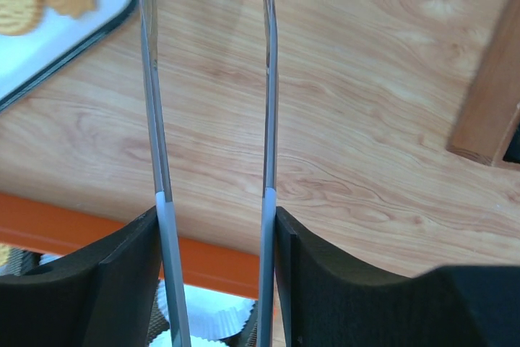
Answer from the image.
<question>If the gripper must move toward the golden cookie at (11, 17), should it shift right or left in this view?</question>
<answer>left</answer>
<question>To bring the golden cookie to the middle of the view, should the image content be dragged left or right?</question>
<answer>right</answer>
